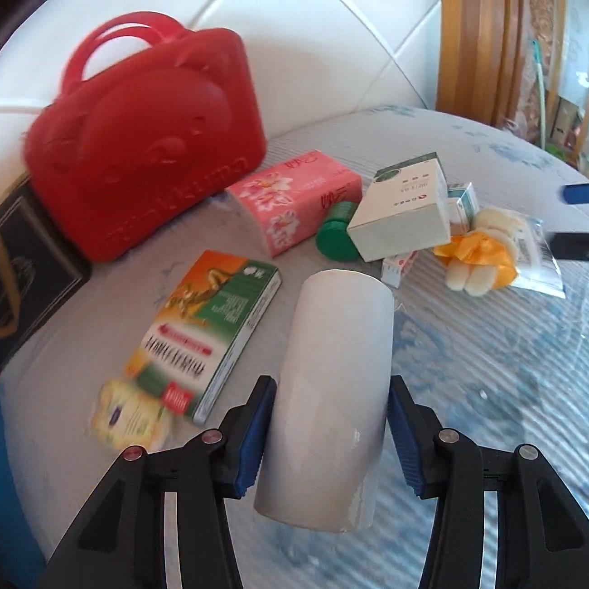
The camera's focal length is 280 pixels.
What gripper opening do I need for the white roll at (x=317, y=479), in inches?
1.6 inches
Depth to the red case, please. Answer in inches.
7.7 inches
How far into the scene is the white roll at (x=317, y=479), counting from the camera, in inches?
3.0 inches
